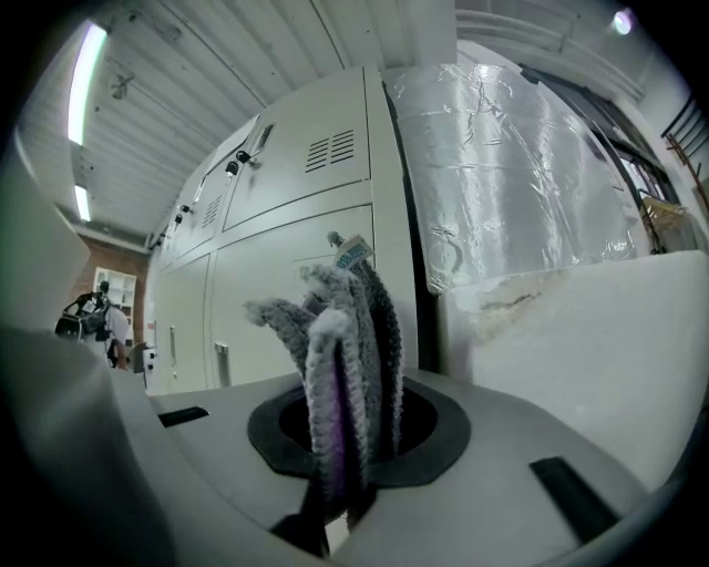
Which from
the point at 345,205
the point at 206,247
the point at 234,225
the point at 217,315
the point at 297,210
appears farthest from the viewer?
the point at 206,247

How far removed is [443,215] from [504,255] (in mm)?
91

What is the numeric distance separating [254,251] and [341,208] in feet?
0.409

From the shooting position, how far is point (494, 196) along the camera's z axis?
17.4cm

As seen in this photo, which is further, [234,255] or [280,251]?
[234,255]

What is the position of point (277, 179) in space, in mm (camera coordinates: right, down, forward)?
(-118, -145, 203)

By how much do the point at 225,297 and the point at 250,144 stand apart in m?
0.348

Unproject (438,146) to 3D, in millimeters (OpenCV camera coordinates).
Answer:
(125, -215, 210)

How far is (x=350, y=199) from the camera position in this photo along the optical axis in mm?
155

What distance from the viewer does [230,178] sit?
268 millimetres

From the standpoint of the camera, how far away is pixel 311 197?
172 millimetres

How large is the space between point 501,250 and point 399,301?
155mm

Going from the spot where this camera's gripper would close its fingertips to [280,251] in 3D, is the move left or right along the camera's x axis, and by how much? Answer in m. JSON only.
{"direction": "left", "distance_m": 0.080}

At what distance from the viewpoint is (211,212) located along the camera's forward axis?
0.271 metres

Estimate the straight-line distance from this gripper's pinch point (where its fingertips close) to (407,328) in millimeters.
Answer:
47

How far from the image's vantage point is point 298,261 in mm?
162

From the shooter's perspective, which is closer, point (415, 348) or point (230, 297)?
point (415, 348)

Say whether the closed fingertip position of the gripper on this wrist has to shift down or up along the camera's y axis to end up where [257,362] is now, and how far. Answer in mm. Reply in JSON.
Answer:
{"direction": "down", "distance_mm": 39}

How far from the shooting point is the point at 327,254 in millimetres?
152

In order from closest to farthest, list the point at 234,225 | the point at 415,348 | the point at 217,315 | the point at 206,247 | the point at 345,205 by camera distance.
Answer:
1. the point at 415,348
2. the point at 345,205
3. the point at 217,315
4. the point at 234,225
5. the point at 206,247

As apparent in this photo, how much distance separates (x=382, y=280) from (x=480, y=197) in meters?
0.187

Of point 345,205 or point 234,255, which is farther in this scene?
point 234,255

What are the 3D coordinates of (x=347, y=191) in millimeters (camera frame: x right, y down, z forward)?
(-13, -92, 158)

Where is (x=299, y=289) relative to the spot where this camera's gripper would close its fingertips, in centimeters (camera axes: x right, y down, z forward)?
(-5.1, -4.5, 4.9)

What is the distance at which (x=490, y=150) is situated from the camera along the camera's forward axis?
182 mm

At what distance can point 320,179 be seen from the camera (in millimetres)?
174

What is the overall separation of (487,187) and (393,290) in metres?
0.208
